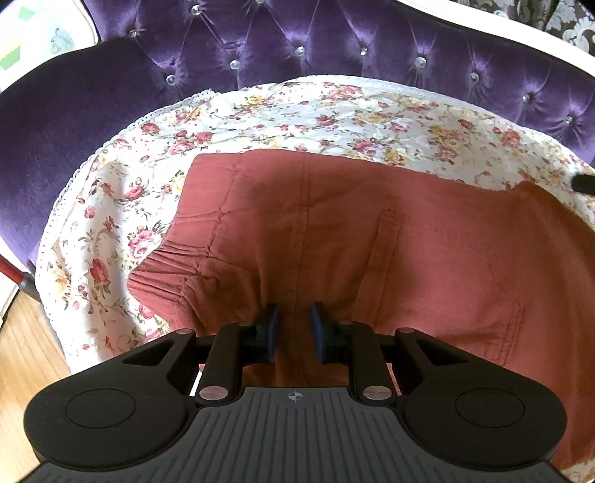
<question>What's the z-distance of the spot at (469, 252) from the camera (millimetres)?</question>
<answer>168 millimeters from the camera.</answer>
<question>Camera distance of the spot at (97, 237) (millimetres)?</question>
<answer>It's about 181 millimeters away.</answer>
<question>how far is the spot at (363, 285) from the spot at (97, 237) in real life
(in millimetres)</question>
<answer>~201 millimeters</answer>
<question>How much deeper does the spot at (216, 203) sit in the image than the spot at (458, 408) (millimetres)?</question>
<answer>About 144 millimeters further away.</answer>
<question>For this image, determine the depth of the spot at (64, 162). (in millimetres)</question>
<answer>252 millimeters.</answer>
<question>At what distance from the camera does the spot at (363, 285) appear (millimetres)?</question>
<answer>158 millimeters or so.</answer>
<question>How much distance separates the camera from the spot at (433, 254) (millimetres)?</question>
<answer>That's 167 millimeters.</answer>
